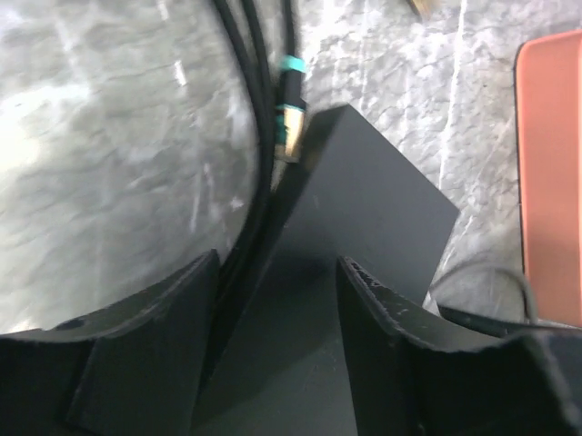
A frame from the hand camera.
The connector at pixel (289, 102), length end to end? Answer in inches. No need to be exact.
2
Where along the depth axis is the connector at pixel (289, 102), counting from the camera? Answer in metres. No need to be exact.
0.16
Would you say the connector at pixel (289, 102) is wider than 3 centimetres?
no
